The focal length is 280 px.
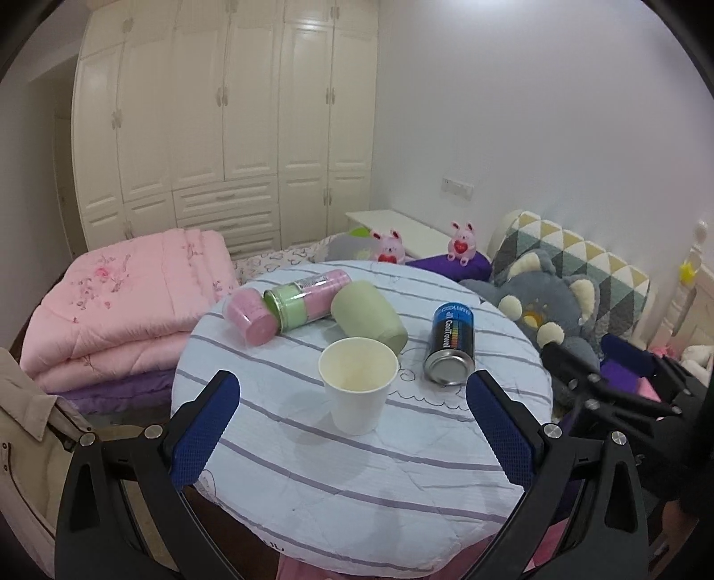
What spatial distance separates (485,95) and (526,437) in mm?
1575

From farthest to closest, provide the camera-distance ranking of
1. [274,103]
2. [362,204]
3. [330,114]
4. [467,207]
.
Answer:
1. [362,204]
2. [330,114]
3. [274,103]
4. [467,207]

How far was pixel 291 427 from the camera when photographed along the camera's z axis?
0.873 ft

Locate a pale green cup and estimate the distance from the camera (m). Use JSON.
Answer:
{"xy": [370, 319], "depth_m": 0.353}

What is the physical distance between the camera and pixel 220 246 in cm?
130.0

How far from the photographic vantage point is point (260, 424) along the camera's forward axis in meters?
0.265

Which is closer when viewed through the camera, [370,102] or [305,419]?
[305,419]

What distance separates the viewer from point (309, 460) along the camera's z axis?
9.17 inches

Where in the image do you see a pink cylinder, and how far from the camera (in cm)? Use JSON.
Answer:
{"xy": [250, 317], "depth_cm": 35.6}

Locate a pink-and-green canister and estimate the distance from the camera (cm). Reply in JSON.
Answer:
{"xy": [308, 299], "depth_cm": 39.6}

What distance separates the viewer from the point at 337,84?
1651 mm

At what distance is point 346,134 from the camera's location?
190.0 cm

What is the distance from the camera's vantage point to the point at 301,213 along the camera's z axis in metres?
2.068

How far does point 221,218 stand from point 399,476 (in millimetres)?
1988

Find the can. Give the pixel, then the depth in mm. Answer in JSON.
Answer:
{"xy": [450, 344], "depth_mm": 311}

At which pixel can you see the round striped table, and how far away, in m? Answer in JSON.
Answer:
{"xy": [357, 482], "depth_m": 0.214}

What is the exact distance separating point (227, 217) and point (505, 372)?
6.449ft

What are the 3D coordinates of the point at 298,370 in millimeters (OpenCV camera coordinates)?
(-67, 99, 341)

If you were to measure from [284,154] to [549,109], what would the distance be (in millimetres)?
1711

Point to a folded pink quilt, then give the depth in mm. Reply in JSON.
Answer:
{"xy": [125, 304], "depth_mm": 680}

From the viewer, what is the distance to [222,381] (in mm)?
94

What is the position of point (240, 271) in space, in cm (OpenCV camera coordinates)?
(-62.7, -13.1, 146.9)

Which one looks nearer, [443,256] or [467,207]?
[443,256]
